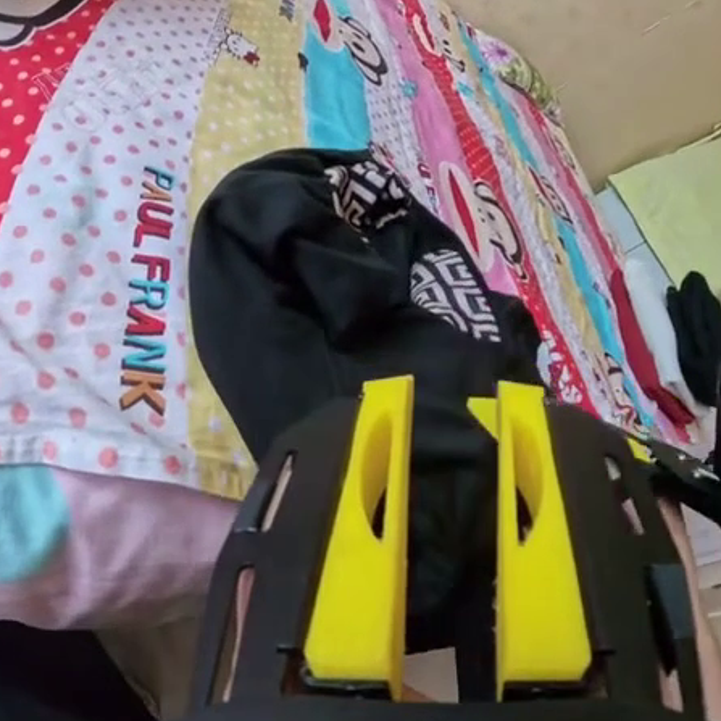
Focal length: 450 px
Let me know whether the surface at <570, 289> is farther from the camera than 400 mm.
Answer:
yes
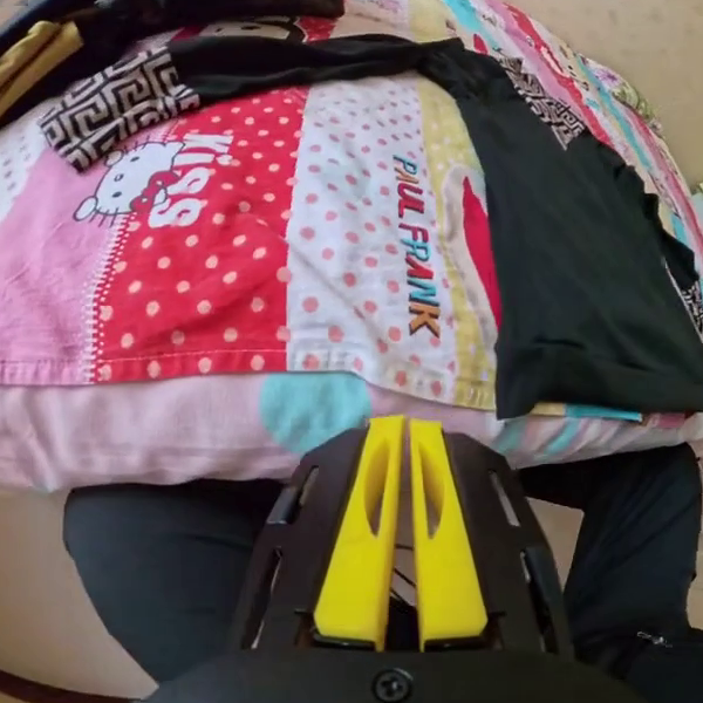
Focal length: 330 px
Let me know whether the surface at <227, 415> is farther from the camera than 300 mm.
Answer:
no
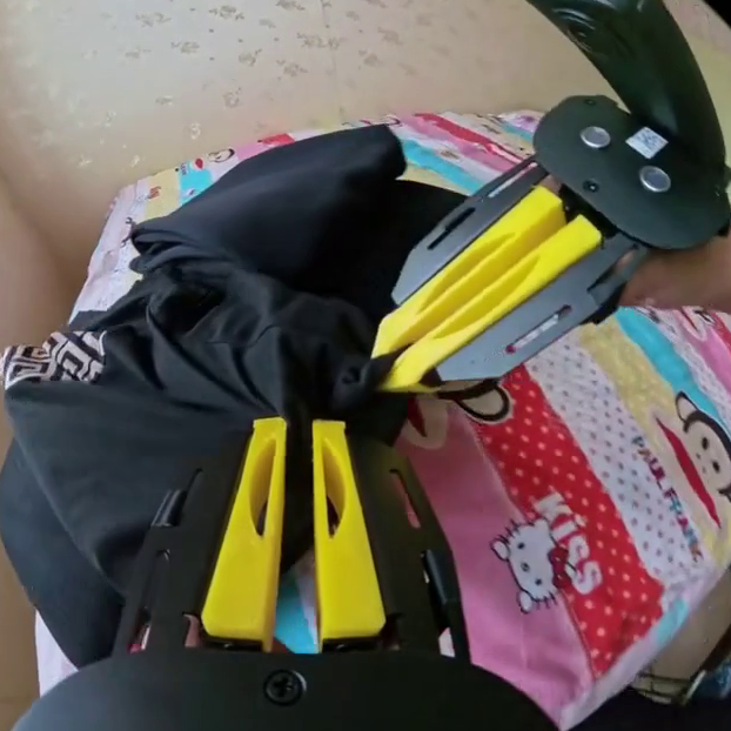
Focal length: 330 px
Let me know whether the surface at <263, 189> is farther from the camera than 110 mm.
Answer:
yes
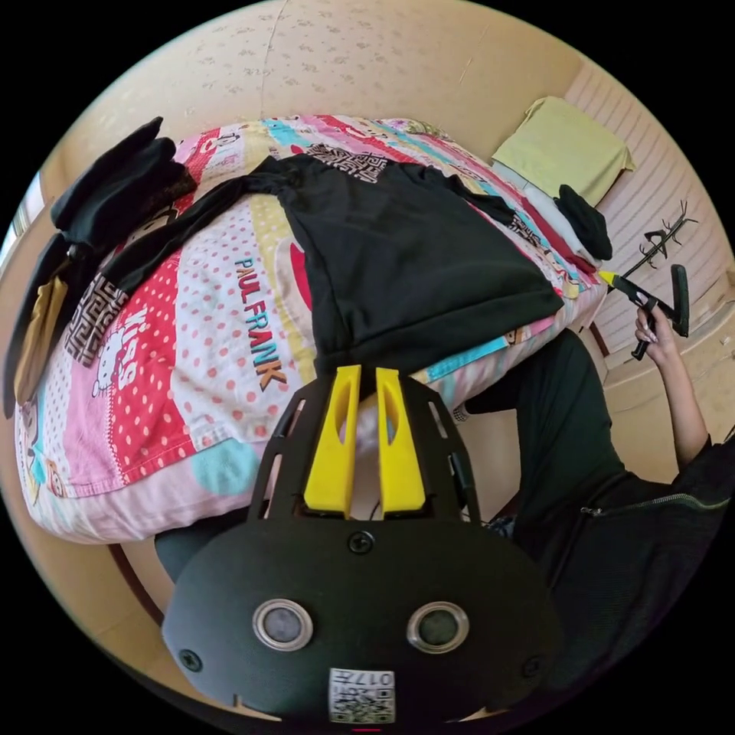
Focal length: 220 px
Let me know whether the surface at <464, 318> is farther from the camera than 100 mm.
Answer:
yes
